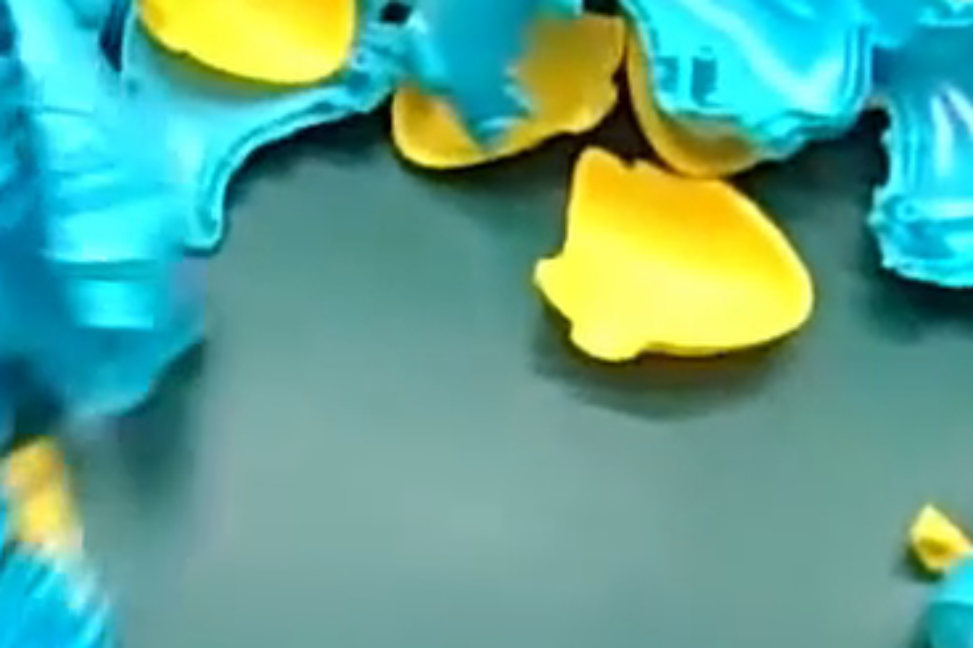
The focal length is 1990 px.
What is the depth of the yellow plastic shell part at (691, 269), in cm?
35.4
